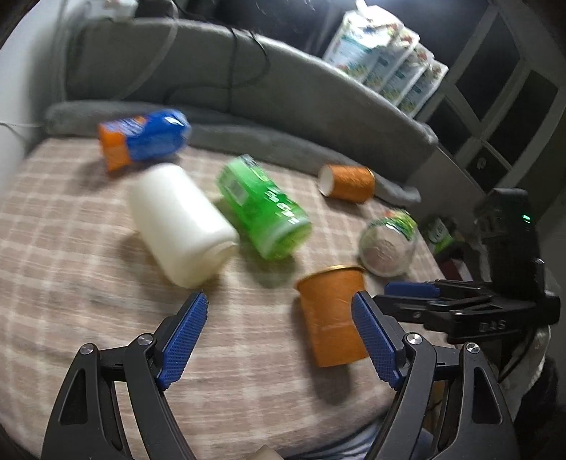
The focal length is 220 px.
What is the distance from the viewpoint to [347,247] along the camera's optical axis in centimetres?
33.3

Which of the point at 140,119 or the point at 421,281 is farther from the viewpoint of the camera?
the point at 421,281

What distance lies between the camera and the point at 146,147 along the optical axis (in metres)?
0.234

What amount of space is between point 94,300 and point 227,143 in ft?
0.985

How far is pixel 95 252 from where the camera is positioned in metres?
0.164

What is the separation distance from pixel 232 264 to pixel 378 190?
14.99 inches

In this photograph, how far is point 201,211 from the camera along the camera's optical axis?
0.560 feet

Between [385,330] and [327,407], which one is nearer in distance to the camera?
[385,330]

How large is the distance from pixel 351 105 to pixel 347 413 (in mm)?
476

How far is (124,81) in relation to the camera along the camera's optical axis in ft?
0.800

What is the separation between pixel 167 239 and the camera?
0.156 m

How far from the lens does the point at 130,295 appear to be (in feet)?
0.526

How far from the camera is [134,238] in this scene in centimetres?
19.5

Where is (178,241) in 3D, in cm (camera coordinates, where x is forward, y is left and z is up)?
(15.4, 7.7, -0.9)

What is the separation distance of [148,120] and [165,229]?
0.584 feet

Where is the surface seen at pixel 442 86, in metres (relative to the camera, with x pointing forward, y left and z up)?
(0.976, -1.071, 0.962)

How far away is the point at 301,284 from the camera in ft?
0.682

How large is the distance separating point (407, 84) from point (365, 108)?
8.94 inches

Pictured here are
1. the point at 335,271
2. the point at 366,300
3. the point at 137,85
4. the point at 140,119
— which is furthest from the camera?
the point at 137,85

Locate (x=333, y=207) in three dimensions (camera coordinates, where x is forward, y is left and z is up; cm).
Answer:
(38.8, -9.0, 3.9)

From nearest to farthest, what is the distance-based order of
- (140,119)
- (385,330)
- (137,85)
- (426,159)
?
(385,330)
(140,119)
(137,85)
(426,159)

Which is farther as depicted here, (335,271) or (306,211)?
(306,211)

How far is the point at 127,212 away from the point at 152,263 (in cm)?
7.5
